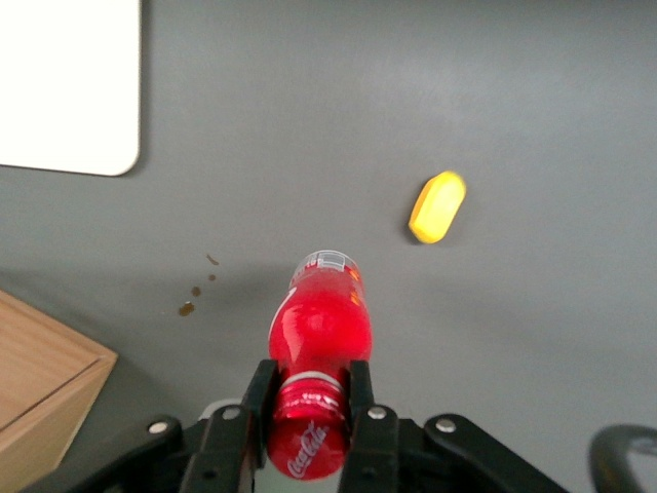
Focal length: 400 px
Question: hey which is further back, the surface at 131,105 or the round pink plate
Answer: not found

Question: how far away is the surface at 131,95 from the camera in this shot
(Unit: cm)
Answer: 45.0

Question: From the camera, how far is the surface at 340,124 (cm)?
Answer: 46.1

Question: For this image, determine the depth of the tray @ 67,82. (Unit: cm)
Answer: 44.8

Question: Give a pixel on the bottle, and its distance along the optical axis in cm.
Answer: 319,329, 16.9cm

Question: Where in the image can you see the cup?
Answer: not found

